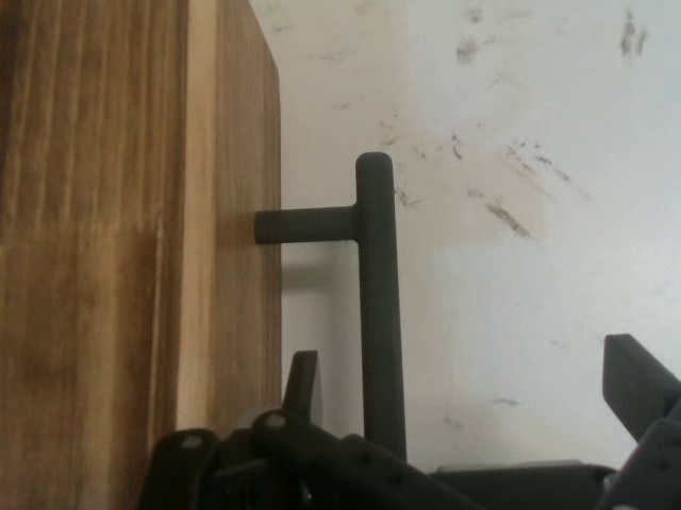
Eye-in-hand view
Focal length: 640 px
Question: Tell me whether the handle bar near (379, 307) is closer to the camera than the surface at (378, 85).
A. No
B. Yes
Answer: B. Yes

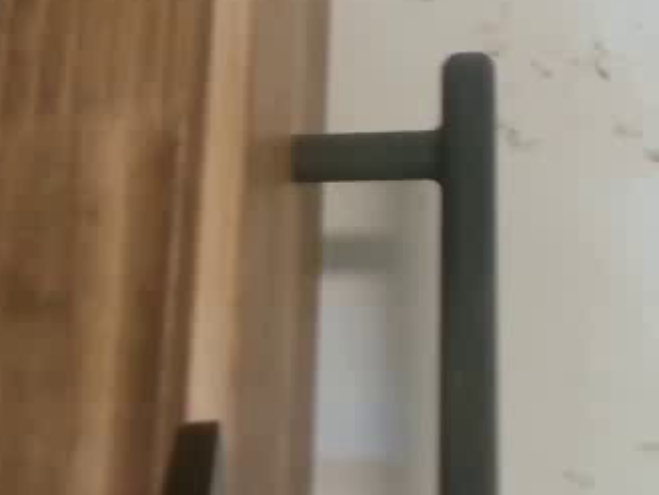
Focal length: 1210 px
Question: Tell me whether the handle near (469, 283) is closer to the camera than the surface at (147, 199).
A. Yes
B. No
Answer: B. No

